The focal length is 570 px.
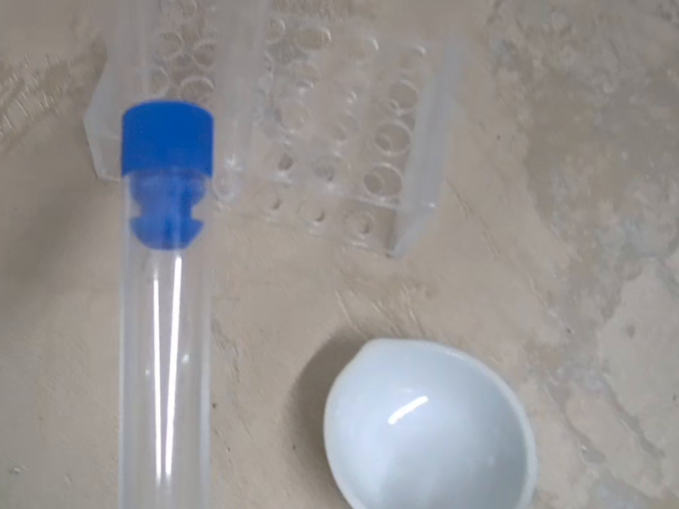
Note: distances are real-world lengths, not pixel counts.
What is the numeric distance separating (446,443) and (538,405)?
4.4 cm

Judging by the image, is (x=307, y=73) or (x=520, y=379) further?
(x=307, y=73)

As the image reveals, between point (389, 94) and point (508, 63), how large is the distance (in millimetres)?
59

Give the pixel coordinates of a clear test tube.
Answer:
[166,406]

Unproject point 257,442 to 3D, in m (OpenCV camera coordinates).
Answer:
(-0.030, 0.064, 0.201)

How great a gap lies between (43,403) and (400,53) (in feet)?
0.730

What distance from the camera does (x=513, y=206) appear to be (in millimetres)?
272

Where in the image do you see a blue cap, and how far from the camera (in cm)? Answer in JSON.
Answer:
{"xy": [167, 160], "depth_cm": 9.0}

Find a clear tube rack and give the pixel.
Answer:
(336, 143)

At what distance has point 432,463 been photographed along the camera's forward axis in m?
0.206

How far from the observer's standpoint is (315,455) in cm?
20.4

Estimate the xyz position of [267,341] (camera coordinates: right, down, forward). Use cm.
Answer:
(-2.9, 3.2, 21.9)

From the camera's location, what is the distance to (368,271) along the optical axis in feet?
0.797

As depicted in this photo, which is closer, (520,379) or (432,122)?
(520,379)

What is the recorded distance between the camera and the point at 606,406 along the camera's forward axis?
0.784 feet

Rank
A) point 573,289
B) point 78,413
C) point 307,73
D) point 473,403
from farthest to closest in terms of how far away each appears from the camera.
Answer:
point 307,73 → point 573,289 → point 473,403 → point 78,413

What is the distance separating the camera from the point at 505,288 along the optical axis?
0.830 feet

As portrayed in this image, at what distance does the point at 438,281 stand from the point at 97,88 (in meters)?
0.165

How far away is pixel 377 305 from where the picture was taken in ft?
0.778

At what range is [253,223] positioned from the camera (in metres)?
0.242
